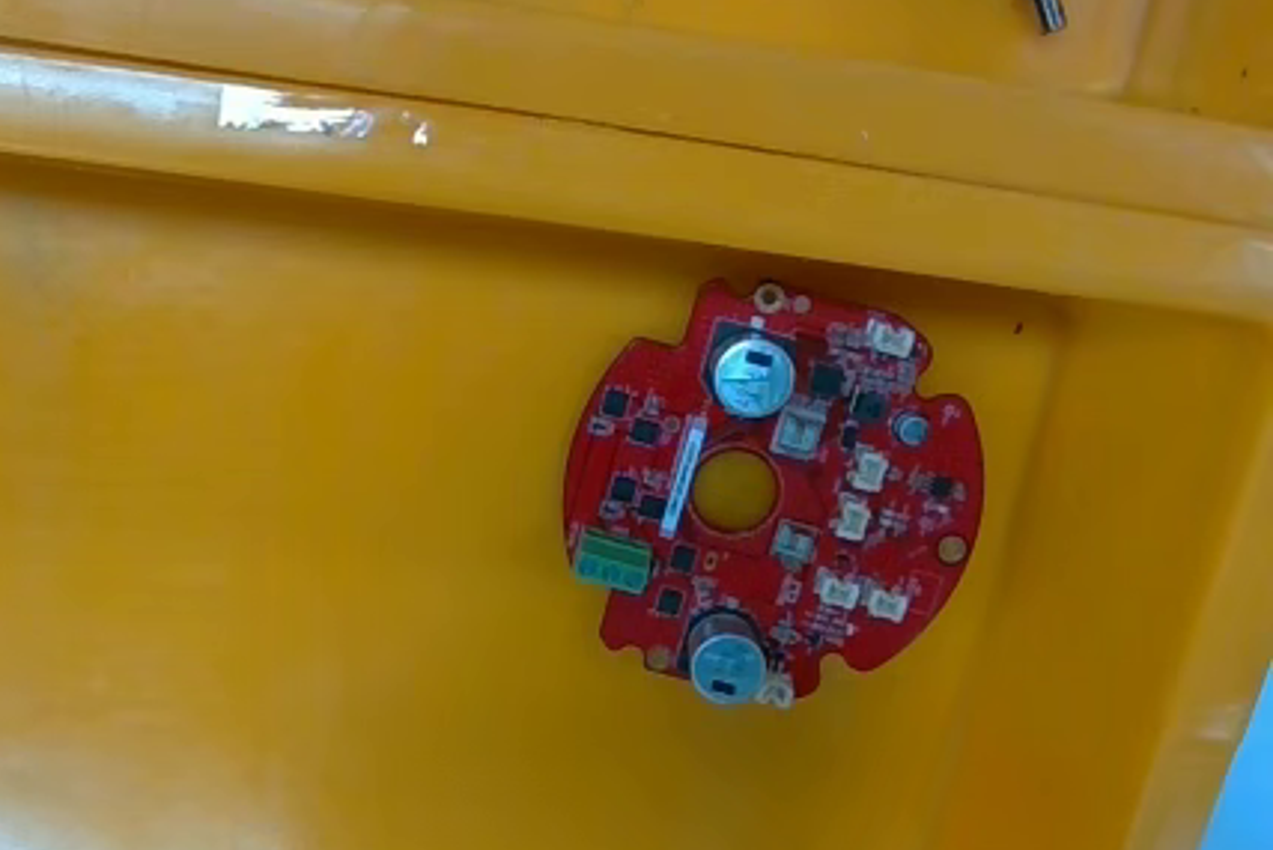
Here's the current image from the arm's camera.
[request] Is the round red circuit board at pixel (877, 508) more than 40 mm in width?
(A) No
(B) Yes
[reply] (B)
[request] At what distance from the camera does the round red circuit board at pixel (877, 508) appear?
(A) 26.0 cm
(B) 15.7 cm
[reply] (A)
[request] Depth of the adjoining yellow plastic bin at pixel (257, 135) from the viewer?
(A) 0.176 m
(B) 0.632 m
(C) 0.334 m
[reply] (A)
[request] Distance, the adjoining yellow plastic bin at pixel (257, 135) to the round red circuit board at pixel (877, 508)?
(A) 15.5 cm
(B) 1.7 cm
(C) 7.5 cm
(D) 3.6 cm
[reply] (A)
